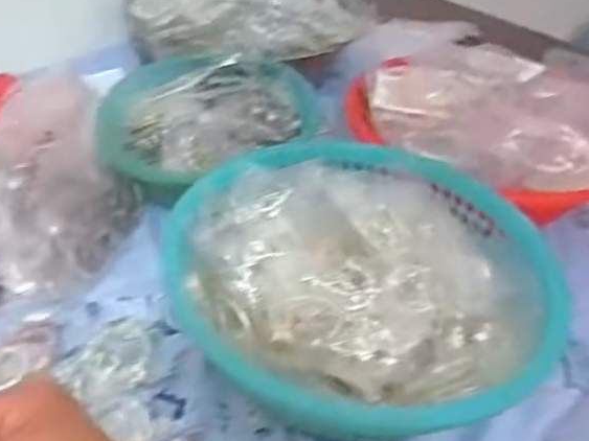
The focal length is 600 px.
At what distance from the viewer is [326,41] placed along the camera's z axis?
0.77m

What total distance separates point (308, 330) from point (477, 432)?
15.2cm

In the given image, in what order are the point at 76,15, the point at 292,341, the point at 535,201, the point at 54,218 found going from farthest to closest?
the point at 76,15, the point at 535,201, the point at 54,218, the point at 292,341

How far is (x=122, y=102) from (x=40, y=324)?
30.0 centimetres

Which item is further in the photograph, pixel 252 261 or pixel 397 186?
pixel 397 186

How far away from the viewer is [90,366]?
0.48 m

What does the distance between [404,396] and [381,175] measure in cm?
23.3

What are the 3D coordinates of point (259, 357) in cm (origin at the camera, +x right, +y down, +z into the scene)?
(-2.5, 10.0, 43.3)

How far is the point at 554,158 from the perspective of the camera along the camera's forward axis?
0.62m

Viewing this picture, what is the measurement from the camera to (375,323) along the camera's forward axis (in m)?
0.45

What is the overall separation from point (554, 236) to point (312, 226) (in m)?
0.29

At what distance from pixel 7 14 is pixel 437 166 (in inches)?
35.52

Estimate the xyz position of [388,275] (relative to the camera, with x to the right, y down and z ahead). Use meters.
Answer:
(0.073, 0.043, 0.484)

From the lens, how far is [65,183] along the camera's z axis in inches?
21.69

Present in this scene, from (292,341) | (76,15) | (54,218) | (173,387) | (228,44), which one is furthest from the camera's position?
(76,15)

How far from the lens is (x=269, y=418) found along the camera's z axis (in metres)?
0.46

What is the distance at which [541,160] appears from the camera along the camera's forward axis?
627 millimetres

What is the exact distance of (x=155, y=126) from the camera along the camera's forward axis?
0.62 m

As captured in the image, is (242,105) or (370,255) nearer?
(370,255)

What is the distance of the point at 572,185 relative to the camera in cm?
63.8

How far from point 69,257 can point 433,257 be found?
0.33m

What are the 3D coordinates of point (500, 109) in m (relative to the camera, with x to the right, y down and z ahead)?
(0.207, -0.113, 0.641)

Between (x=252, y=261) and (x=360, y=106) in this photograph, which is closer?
(x=252, y=261)
